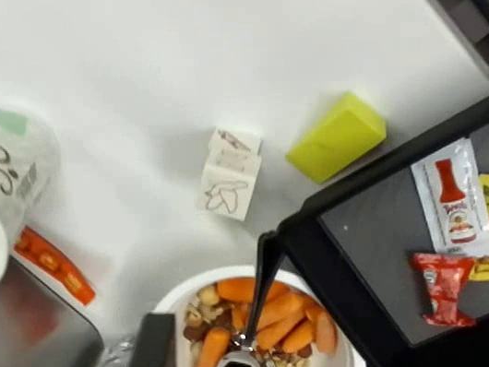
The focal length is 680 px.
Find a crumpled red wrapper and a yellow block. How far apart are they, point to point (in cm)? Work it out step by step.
Crumpled red wrapper: pixel (446, 290), depth ≈ 43.9 cm
Yellow block: pixel (338, 136), depth ≈ 40.7 cm
Difference across the image ≈ 12.0 cm
Depth difference = 43.9 - 40.7 = 3.2 cm
Straight-line distance = √(difference across the image² + depth difference²) = √(12.0² + 3.2²) = 12.4 cm
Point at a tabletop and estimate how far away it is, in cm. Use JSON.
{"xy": [94, 53], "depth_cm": 42.2}
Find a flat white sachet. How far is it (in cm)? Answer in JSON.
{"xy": [454, 198], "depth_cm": 41.2}
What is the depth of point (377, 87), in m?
0.401
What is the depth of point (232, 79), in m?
0.415
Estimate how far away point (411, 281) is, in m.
0.462
